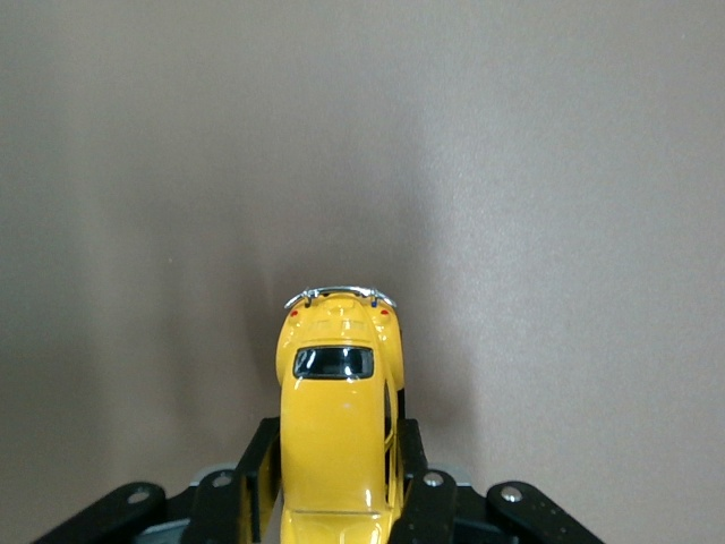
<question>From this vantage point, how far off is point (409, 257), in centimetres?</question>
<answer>about 17.0 centimetres</answer>
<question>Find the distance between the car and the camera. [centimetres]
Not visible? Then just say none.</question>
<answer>about 14.0 centimetres</answer>
